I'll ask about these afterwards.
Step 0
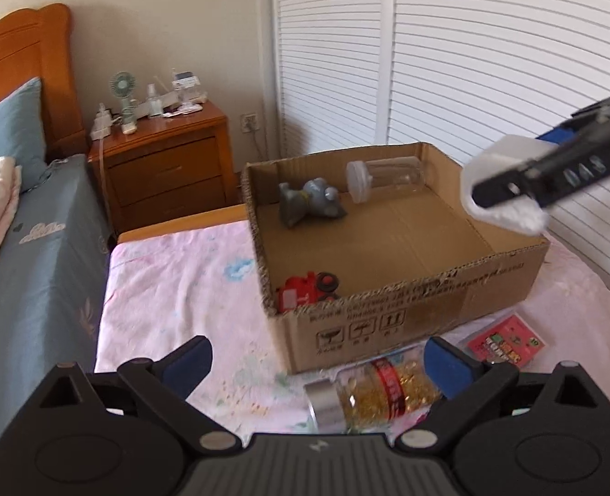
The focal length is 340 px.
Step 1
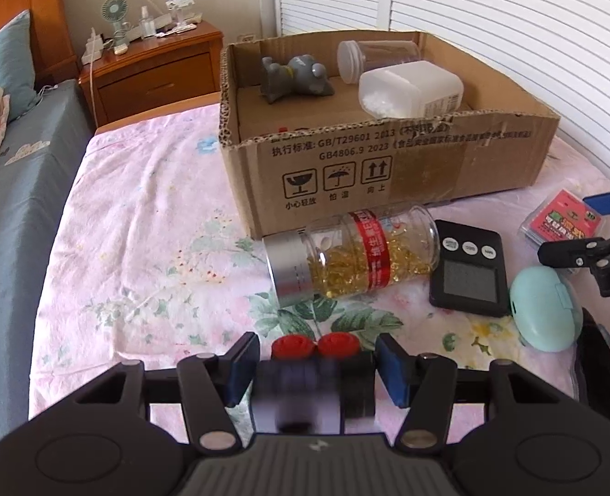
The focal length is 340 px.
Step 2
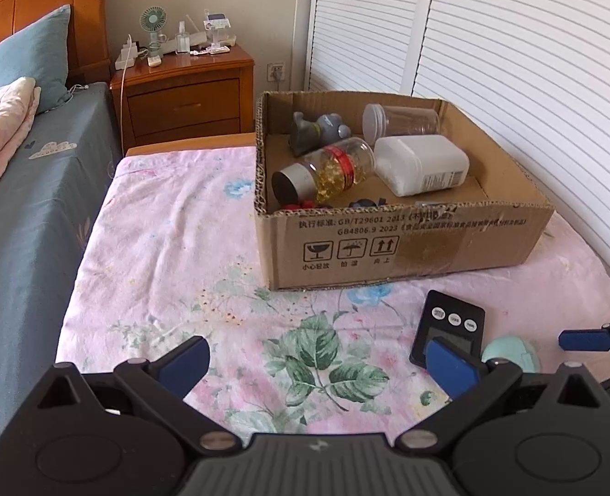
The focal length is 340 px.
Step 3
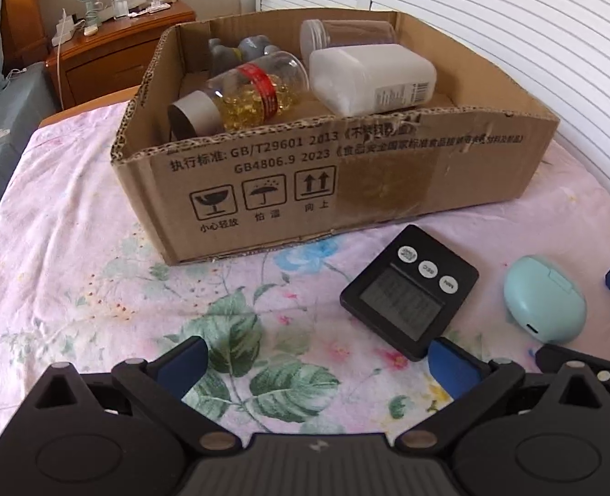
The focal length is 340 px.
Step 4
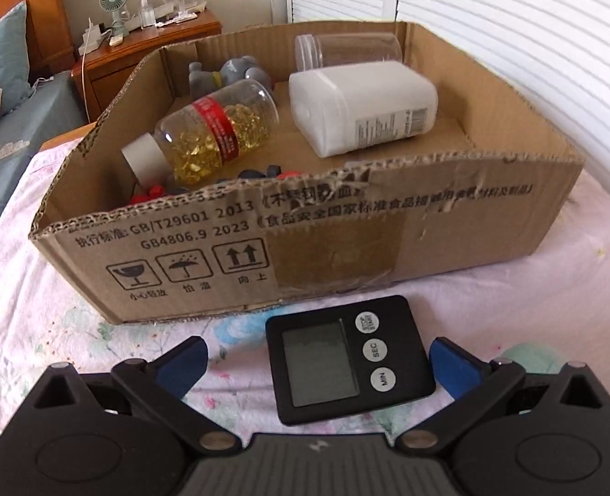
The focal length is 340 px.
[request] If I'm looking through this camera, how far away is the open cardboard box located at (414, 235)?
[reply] about 140 millimeters
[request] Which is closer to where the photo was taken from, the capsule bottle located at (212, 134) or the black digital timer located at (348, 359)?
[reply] the black digital timer
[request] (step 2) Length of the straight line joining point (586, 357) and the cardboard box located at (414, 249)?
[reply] about 197 millimeters
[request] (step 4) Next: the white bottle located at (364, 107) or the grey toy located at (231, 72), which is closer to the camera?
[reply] the white bottle
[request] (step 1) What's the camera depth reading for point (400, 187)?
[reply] about 221 millimeters
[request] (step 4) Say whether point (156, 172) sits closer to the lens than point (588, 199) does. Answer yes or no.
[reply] yes
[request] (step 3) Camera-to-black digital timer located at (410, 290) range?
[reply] about 167 millimeters
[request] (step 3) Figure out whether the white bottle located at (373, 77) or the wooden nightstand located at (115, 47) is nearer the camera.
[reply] the white bottle
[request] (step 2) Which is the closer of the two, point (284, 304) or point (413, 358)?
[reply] point (413, 358)
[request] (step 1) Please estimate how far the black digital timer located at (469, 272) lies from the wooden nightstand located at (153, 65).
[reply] about 1053 millimeters
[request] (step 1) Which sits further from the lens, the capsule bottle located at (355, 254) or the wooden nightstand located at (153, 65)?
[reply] the wooden nightstand
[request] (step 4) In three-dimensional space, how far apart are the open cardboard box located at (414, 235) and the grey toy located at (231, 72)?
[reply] about 201 millimeters
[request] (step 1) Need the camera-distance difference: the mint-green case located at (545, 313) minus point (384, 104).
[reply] about -118 millimeters
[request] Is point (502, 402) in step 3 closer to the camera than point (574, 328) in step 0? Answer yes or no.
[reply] yes
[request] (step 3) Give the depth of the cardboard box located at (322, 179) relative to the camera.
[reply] about 160 millimeters
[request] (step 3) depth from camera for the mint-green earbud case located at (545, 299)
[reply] about 150 millimeters
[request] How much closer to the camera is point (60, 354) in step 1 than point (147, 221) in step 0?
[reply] 929 millimeters
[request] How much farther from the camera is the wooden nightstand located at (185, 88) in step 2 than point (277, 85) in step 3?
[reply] 755 millimeters
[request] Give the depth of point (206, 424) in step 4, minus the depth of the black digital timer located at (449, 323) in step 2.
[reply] -172 millimeters
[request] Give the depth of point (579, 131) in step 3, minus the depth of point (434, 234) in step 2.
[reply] 108 millimeters
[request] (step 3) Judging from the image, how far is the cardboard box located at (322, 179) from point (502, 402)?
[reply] about 122 millimeters
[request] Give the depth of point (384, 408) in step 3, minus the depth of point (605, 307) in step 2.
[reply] -113 millimeters
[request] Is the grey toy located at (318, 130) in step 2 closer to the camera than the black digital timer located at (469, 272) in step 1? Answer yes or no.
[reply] no
